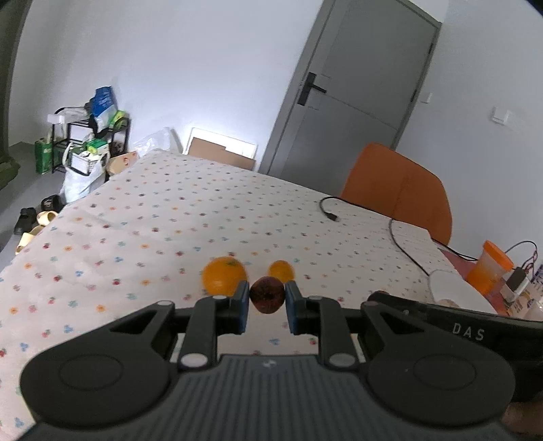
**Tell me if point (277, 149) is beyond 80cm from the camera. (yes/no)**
Yes

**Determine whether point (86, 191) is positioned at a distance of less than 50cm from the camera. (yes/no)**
No

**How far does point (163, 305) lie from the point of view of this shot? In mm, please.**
93mm

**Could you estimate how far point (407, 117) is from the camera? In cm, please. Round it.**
151cm

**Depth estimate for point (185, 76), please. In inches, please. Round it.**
54in

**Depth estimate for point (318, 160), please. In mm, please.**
1695mm

